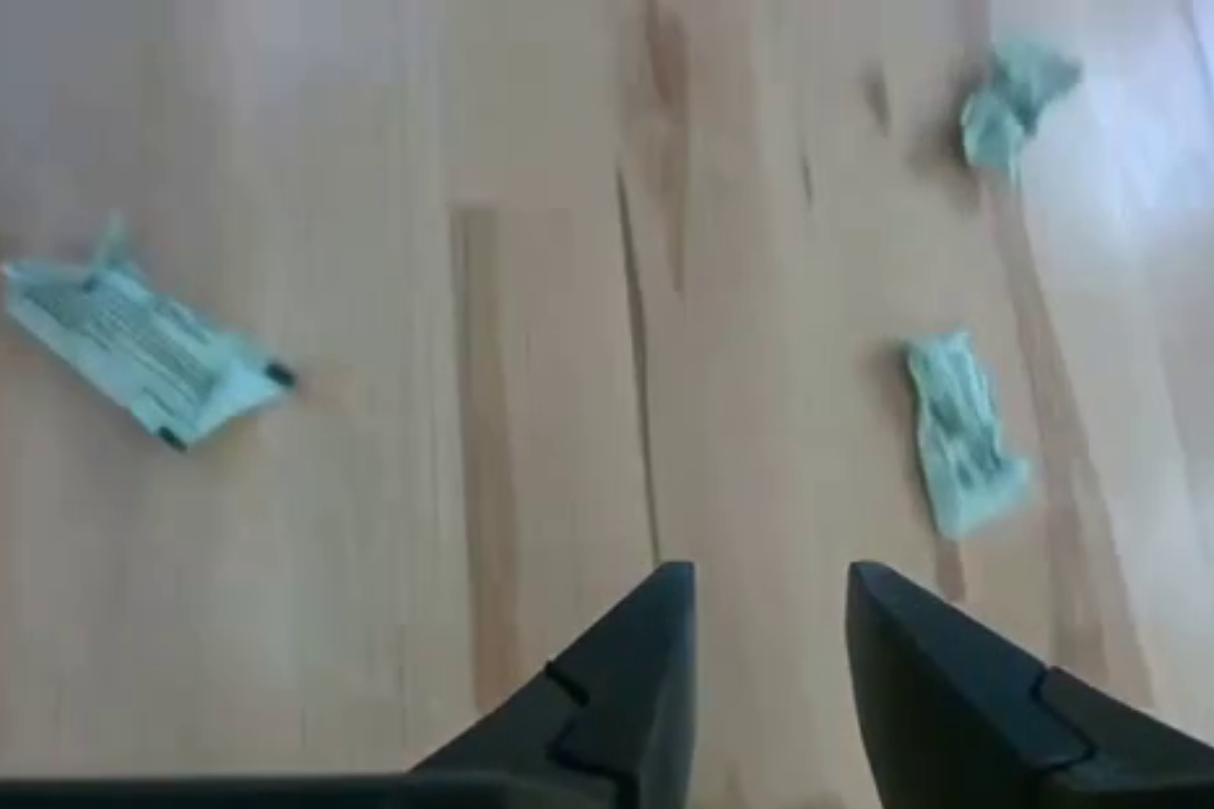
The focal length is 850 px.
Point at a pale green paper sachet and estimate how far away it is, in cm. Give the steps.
Location: (170, 365)
Edge pixels: (96, 387), (171, 300)
Size in pixels = √((171 − 96)² + (387 − 300)²) = 115 px
Physical size ≈ 2.3 cm
Depth = focal length × physical size / size in pixels = 850 × 2.3 / 115 = 17.0 cm
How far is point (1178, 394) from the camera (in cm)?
27.1
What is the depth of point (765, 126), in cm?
24.4
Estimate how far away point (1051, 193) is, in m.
0.272
